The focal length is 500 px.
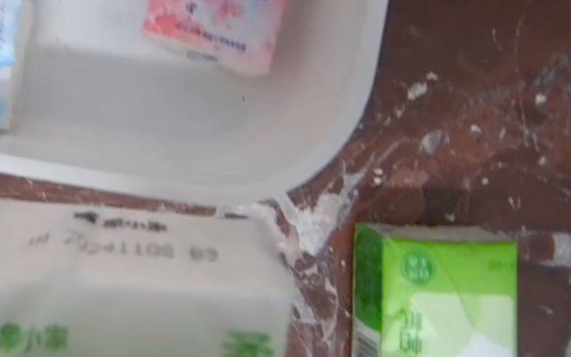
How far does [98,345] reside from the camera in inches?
2.73

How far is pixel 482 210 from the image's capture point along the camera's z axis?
265 millimetres

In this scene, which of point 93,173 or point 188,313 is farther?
point 93,173

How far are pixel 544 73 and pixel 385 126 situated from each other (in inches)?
2.82

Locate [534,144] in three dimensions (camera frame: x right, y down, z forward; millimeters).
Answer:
(101, -16, 269)

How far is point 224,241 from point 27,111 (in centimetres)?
15.2

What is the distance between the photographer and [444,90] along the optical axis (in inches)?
10.08

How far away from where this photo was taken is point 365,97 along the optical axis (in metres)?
0.18

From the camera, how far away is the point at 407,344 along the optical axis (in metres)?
0.23

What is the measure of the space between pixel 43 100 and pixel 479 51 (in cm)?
19.5

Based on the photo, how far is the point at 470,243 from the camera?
0.764 feet

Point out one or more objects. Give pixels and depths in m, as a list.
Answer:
- green-and-white packet (118, 323): 0.070 m

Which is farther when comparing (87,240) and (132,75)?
(132,75)

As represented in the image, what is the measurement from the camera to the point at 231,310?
0.07 meters

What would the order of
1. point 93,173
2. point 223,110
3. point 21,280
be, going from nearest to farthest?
point 21,280 → point 93,173 → point 223,110

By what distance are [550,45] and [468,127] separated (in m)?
0.05

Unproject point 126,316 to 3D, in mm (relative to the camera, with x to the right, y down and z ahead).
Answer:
(-22, 19, 70)

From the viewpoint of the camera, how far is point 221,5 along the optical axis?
191 mm
